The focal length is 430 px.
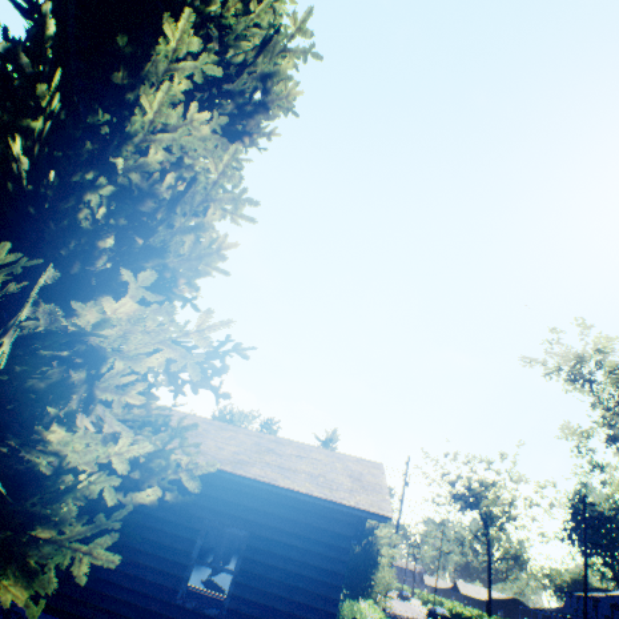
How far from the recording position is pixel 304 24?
34.9 ft

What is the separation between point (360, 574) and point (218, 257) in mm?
19197

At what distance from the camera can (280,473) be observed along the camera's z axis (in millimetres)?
8866

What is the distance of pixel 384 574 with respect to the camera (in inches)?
815

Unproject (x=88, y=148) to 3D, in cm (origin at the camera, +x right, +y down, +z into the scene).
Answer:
(-357, -256, 706)

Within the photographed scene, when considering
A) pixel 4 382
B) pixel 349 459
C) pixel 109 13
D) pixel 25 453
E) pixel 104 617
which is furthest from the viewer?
pixel 349 459

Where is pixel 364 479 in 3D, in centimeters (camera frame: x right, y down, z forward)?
(135, 429, 1033)

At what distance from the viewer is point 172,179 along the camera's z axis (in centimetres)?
806

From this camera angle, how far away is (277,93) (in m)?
11.6

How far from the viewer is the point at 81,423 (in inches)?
270

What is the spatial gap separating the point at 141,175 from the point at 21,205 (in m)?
2.03

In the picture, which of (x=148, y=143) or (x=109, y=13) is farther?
(x=109, y=13)

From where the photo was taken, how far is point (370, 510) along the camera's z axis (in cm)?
752

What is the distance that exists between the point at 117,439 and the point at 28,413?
1414 mm

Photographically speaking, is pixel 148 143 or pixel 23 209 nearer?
pixel 23 209

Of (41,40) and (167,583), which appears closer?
(41,40)

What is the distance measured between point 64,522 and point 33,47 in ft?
22.4

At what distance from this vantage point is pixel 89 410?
626 centimetres

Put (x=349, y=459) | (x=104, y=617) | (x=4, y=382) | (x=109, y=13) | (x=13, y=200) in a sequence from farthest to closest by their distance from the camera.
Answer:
1. (x=349, y=459)
2. (x=109, y=13)
3. (x=104, y=617)
4. (x=4, y=382)
5. (x=13, y=200)

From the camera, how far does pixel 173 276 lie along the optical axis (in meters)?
8.87

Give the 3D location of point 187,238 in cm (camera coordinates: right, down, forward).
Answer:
(-240, -134, 844)

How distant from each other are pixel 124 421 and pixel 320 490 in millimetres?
4383

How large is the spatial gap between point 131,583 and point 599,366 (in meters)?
29.2
